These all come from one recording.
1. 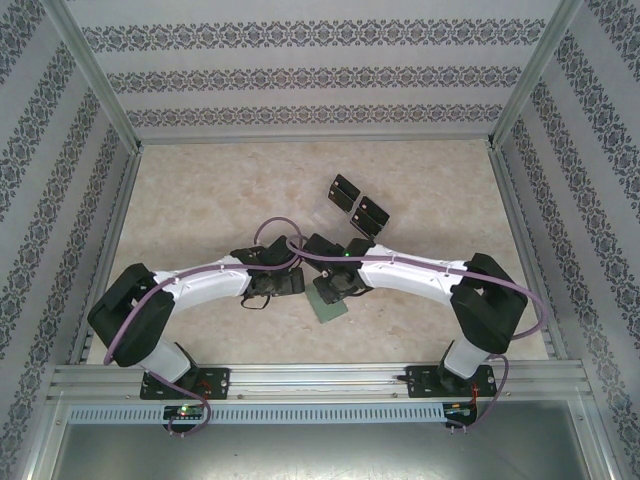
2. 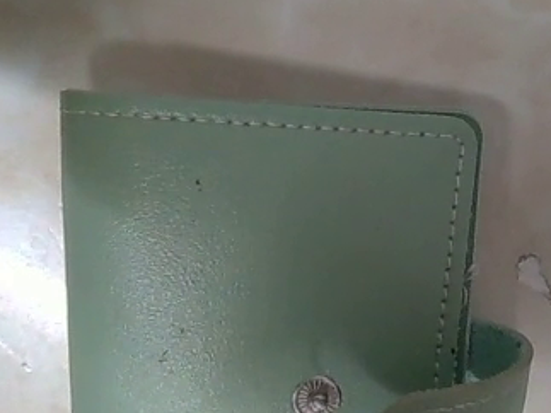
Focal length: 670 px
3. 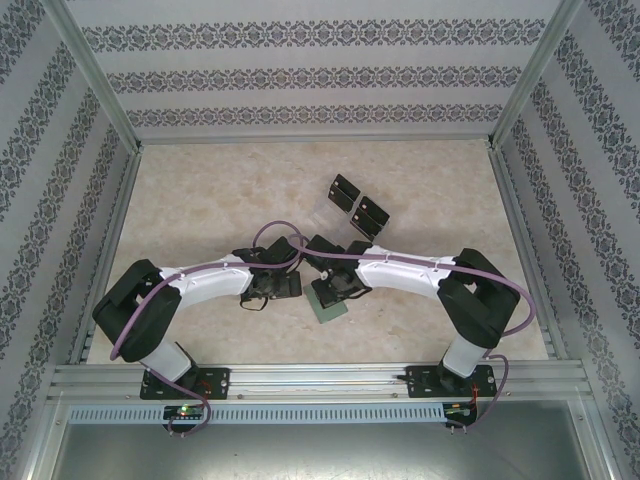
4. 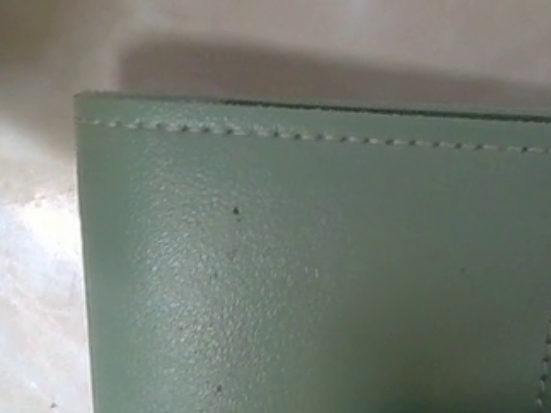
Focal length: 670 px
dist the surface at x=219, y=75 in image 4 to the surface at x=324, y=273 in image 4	4 cm
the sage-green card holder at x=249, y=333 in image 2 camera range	12 cm
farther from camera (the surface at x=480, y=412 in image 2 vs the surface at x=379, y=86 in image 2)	the surface at x=379, y=86 in image 2
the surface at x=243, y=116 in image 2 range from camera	12 cm
